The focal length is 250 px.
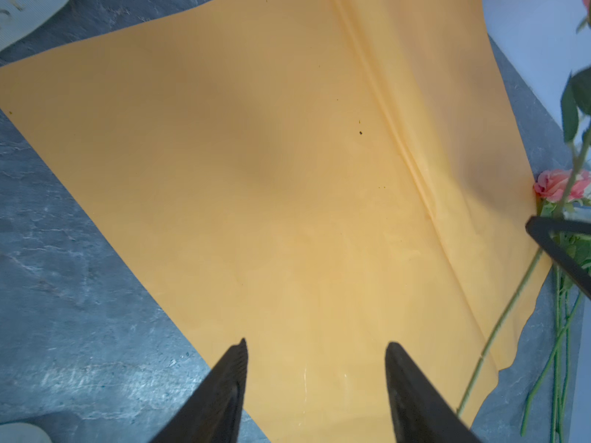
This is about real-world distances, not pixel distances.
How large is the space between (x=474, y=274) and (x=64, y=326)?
450mm

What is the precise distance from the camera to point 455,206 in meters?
0.334

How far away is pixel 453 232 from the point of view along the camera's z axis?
331mm

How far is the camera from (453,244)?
0.331 m

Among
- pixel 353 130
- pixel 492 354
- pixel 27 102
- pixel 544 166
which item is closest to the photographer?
pixel 27 102

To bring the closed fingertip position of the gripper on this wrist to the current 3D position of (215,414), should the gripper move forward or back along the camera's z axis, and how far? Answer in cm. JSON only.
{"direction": "back", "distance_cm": 2.5}

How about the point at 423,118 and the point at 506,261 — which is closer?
the point at 423,118

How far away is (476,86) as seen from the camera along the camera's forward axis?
356 mm

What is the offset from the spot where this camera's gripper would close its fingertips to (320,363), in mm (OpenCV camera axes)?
(21, 81, 153)

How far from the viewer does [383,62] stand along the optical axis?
0.910 feet

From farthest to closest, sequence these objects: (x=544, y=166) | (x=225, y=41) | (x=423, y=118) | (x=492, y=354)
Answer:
(x=544, y=166)
(x=492, y=354)
(x=423, y=118)
(x=225, y=41)

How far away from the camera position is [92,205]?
17.9 cm

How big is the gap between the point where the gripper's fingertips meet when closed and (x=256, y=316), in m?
0.136

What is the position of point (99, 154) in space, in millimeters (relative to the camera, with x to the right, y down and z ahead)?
(-135, -44, 180)

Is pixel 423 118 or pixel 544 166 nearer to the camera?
pixel 423 118

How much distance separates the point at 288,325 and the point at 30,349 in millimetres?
174

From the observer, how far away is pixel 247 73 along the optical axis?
220 millimetres

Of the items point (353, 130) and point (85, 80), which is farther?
point (353, 130)

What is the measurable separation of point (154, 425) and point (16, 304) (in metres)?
0.119

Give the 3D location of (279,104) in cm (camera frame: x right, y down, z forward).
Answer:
(-1.4, -10.2, 23.1)

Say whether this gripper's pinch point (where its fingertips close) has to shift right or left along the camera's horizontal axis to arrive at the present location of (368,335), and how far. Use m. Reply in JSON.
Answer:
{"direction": "right", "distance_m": 0.076}

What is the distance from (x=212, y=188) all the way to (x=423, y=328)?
0.290 m

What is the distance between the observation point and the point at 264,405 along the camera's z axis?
0.739 ft

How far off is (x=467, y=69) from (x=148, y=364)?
1.630 feet

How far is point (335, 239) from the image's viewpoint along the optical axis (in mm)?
255

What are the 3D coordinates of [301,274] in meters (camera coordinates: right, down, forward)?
(0.007, 0.047, 0.240)

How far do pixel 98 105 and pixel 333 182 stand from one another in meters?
0.195
